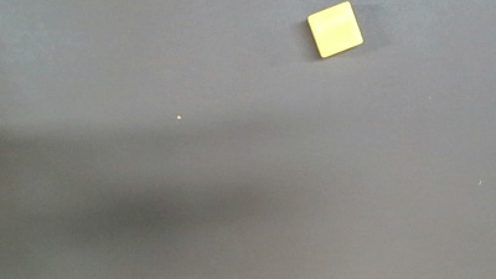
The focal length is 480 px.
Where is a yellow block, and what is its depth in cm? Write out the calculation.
Location: (335, 26)
Edge pixels: (313, 37), (356, 21)
Apparent size = sqrt((356 - 313)^2 + (37 - 21)^2) = 46 px
Real size ≈ 5.2 cm
Depth = focal length * real size / apparent size = 480 * 5.2 / 46 = 54.3 cm
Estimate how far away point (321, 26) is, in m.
0.544
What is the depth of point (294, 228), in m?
0.629
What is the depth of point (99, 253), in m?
0.631
